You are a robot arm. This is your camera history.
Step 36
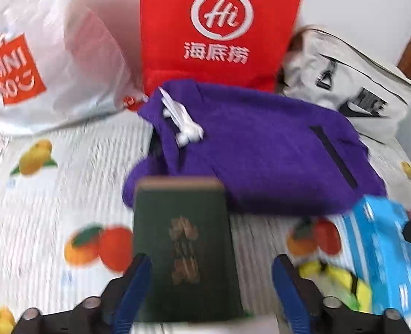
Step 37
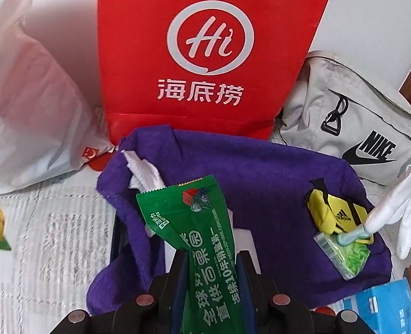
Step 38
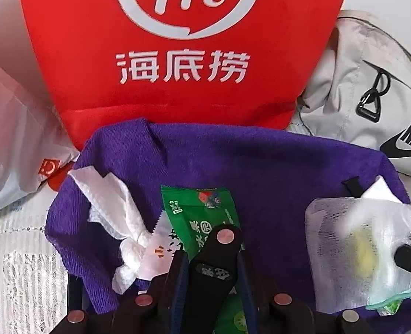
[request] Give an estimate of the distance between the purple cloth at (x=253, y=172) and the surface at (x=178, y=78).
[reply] 11.0 centimetres.
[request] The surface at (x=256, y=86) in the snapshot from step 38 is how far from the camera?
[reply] 17.6 centimetres.
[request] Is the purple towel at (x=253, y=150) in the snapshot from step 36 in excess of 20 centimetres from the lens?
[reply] Yes.
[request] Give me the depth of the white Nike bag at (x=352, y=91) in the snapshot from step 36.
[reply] 35.1 centimetres.
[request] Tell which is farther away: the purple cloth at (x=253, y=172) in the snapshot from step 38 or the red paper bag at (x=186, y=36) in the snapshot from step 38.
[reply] The purple cloth.
